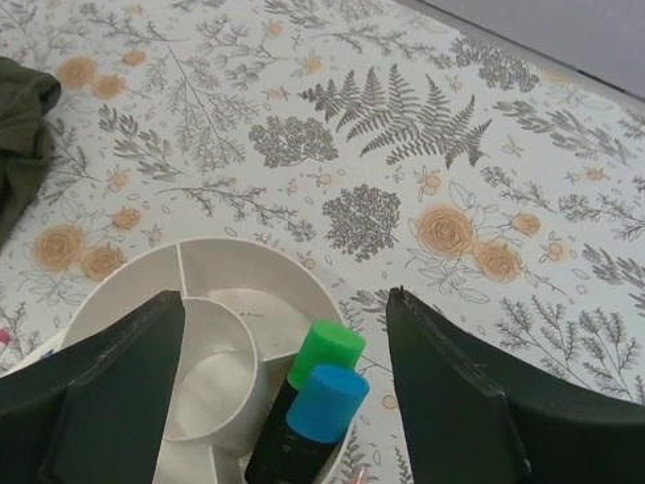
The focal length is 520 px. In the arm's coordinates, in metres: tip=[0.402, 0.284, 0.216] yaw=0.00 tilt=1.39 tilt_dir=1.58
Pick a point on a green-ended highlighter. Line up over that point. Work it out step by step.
Green-ended highlighter: at (331, 343)
Spot straight below the gripper: (302, 378)
Offset right in the picture ≈ 0.013 m
Offset up in the picture ≈ 0.015 m
Picture right, in the arm's axes = (cos(yaw), sin(yaw)) = (cos(0.00), sin(0.00)) = (1.000, 0.000)
Picture up, in the arm's axes = (-sin(yaw), cos(yaw)) = (0.000, 1.000)
Move = offset right × picture right + offset up × picture up = 0.013 × (1.000, 0.000) + 0.015 × (0.000, 1.000) = (0.013, 0.015) m
New position = tip + move = (0.402, 0.284) + (0.013, 0.015) = (0.415, 0.299) m
Length of the move = √(0.013² + 0.015²) = 0.01985 m
Lined up to begin with (within 0.02 m)? 0.01985 < 0.02, so yes
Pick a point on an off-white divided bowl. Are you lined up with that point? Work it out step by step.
Off-white divided bowl: at (251, 299)
Spot straight below the gripper: (302, 378)
Offset right in the picture ≈ -0.036 m
Offset up in the picture ≈ 0.071 m
Picture right, in the arm's axes = (cos(yaw), sin(yaw)) = (cos(0.00), sin(0.00)) = (1.000, 0.000)
Picture up, in the arm's axes = (-sin(yaw), cos(yaw)) = (0.000, 1.000)
Move = offset right × picture right + offset up × picture up = -0.036 × (1.000, 0.000) + 0.071 × (0.000, 1.000) = (-0.036, 0.071) m
New position = tip + move = (0.402, 0.284) + (-0.036, 0.071) = (0.366, 0.355) m
Length of the move = √((-0.036)² + 0.071²) = 0.080 m
Lined up (within 0.02 m)? 0.080 ≥ 0.02, so no
